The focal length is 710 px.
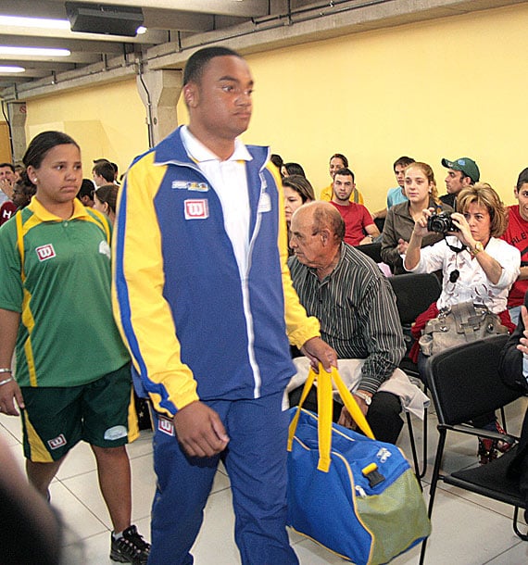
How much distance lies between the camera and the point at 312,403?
2.78 metres

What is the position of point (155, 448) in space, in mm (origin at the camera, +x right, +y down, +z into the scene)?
(-277, 424, 1801)

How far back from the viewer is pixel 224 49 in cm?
176

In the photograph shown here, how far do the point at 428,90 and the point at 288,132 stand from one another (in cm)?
229

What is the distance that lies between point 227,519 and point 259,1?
660 cm

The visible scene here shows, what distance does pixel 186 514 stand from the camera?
1831 mm

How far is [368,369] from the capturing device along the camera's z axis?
270 centimetres

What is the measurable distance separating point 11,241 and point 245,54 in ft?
24.3

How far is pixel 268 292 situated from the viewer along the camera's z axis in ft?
5.91

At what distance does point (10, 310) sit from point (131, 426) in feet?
1.84

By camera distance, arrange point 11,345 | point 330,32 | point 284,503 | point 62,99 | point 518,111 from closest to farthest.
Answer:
point 284,503 → point 11,345 → point 518,111 → point 330,32 → point 62,99

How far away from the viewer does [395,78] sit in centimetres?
726

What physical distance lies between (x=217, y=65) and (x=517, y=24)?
5.17 m

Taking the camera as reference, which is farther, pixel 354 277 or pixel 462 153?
pixel 462 153

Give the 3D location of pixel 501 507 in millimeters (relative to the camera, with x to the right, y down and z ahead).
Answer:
(956, 903, 2842)

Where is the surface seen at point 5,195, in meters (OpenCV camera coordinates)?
(-2.57, -0.86, 7.02)

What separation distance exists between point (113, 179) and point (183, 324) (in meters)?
4.55

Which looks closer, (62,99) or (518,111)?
(518,111)

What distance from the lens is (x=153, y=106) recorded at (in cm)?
1052

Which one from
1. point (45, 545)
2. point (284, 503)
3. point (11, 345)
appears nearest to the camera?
point (45, 545)

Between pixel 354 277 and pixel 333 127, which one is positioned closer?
pixel 354 277

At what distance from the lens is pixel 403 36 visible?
279 inches

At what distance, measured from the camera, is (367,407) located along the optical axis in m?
2.64
